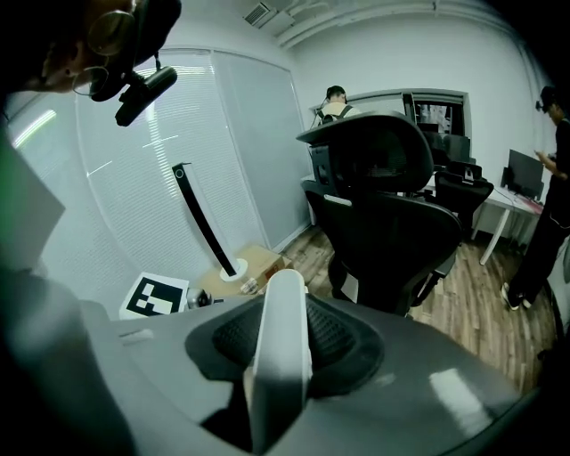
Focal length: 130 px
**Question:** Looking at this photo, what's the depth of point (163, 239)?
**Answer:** 31.5 in.

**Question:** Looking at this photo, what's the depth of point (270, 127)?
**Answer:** 51.1 in.

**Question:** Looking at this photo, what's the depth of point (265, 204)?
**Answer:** 57.7 in.

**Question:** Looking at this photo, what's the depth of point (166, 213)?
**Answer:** 31.2 in.

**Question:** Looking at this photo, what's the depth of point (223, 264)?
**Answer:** 35.5 in.

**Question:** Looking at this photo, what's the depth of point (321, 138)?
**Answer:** 9.0 in.

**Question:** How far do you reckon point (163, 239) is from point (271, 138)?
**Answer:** 55.8 in.

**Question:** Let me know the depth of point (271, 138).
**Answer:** 52.6 in.

